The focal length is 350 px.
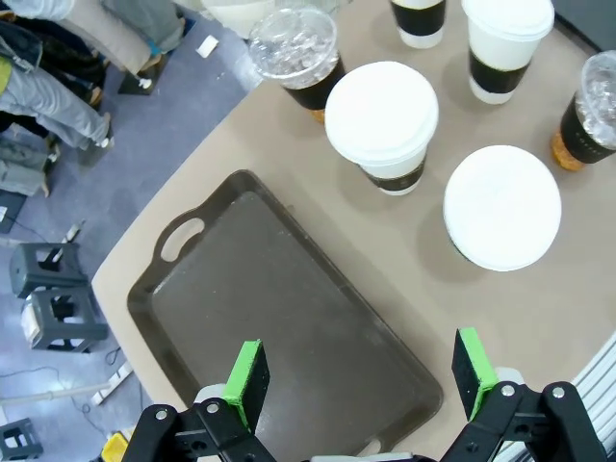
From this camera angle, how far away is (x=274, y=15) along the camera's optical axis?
28.7 cm

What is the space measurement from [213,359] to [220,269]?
12.1cm

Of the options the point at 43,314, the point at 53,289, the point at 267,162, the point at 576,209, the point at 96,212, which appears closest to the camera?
the point at 576,209

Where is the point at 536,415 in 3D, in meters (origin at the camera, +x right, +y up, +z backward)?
(0.068, -0.053, -0.078)

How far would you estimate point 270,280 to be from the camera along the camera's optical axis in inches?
16.83

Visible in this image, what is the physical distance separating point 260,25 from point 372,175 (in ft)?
0.580

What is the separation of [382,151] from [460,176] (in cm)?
5.7

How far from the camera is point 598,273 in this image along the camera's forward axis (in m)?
0.311

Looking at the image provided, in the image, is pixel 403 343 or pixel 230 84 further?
pixel 230 84

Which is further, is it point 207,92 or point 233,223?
point 207,92

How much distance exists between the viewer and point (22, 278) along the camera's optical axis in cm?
148.2

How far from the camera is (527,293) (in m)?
0.338

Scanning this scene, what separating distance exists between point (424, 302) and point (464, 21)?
1.275 ft

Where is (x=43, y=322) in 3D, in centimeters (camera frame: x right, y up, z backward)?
(-136.9, -45.0, -140.1)

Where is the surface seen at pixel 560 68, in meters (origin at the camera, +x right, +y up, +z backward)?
(0.344, 0.227, -0.344)

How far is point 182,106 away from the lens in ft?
5.599

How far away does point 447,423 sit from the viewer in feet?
1.132

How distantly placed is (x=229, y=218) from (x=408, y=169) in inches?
10.27

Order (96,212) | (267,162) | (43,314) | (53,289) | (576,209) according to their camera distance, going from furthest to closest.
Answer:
(96,212)
(53,289)
(43,314)
(267,162)
(576,209)

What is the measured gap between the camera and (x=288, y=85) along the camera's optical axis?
30.6 cm

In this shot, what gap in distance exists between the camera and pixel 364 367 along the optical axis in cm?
38.0

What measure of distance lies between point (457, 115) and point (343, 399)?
14.60 inches

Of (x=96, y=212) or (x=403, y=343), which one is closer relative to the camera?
(x=403, y=343)
